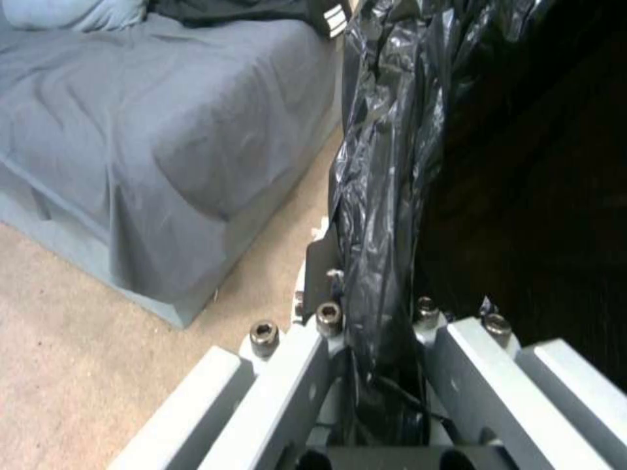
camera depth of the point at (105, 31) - 34.2 inches
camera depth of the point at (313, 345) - 3.3 inches
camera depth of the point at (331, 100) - 34.8 inches
